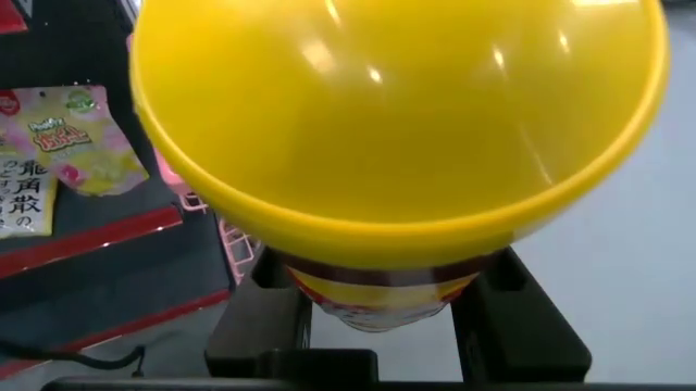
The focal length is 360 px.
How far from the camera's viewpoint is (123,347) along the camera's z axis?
991 mm

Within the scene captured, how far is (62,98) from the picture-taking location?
1.709 ft

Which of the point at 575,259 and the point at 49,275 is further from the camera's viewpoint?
the point at 575,259

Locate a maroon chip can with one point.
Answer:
[397, 120]

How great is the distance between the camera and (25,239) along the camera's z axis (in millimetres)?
596

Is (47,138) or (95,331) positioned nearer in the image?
(47,138)

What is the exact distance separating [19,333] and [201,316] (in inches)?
16.38

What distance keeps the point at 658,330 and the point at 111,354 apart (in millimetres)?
1631

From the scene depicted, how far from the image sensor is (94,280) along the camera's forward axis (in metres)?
0.95

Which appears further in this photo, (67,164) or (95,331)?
(95,331)

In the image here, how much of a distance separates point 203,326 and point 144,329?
16.0 centimetres

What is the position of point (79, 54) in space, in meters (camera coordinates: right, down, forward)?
(-0.486, -0.261, 0.656)

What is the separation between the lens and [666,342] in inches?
43.36

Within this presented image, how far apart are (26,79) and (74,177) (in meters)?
0.23

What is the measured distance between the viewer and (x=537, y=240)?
1.25 meters

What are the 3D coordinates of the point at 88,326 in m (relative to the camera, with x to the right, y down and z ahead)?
(-0.650, 0.332, 0.909)

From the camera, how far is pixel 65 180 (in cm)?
60.1

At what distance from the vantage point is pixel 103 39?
65.0cm
